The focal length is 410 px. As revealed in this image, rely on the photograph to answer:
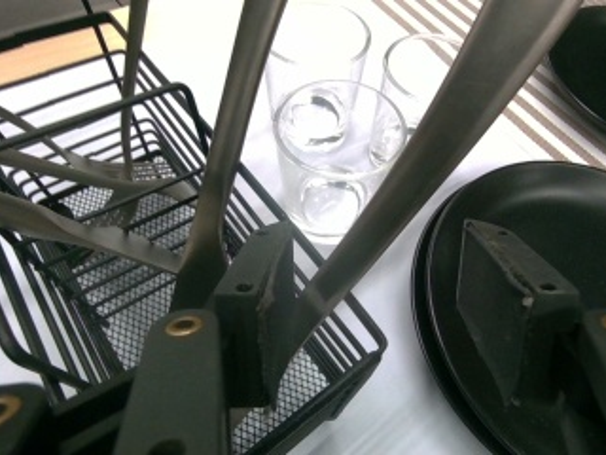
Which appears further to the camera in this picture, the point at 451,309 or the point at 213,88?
the point at 213,88

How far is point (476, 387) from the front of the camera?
20.4 cm

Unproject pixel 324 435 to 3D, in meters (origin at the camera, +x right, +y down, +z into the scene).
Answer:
(0.012, 0.113, 0.223)

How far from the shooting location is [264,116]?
0.343 meters

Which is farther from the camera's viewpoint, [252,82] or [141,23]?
[141,23]

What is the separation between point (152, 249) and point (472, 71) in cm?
14.5

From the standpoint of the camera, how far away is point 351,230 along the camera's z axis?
0.378 feet

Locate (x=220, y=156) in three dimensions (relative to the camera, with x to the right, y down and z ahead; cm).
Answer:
(-2.9, -2.5, 15.0)

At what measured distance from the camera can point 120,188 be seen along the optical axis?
0.596 feet

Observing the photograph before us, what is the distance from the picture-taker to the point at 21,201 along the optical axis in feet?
0.419

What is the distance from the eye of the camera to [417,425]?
0.226 meters

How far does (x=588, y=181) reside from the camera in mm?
275

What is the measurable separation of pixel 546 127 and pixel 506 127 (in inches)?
1.49

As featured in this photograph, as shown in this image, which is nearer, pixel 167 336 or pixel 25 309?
pixel 167 336

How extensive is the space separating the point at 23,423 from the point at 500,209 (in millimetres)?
280

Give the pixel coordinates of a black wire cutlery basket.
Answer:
(69, 325)

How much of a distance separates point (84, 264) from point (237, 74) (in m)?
0.176

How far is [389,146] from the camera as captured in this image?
0.244m
